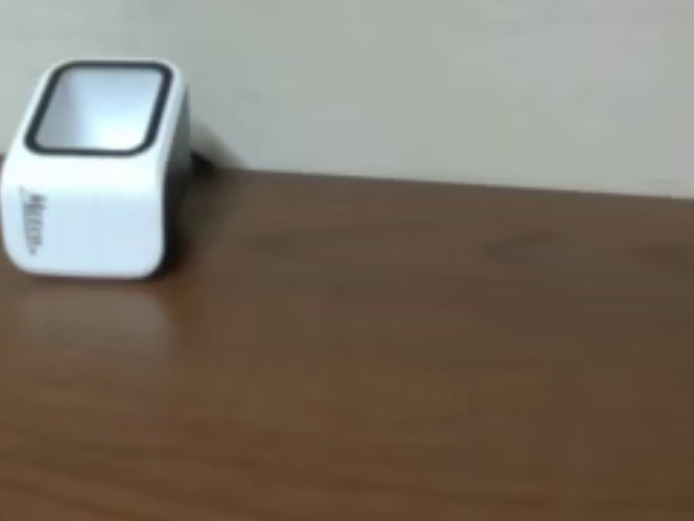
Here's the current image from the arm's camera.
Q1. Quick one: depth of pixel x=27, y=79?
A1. 606 millimetres.

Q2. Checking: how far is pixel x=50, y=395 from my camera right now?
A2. 402 millimetres.

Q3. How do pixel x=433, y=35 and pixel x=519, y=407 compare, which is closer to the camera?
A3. Pixel x=519, y=407.

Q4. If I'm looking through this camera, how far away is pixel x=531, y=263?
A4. 527 millimetres.

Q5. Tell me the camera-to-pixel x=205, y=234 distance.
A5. 546 millimetres.

